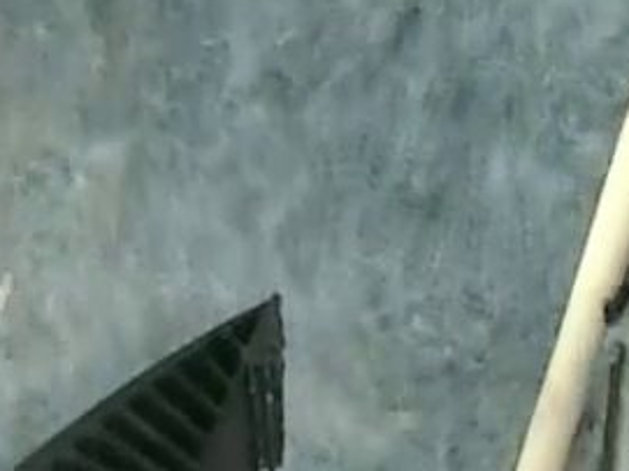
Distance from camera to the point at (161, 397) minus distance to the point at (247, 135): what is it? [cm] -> -2.4 cm
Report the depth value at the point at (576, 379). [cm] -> 13.8 cm
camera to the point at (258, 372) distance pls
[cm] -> 12.2 cm
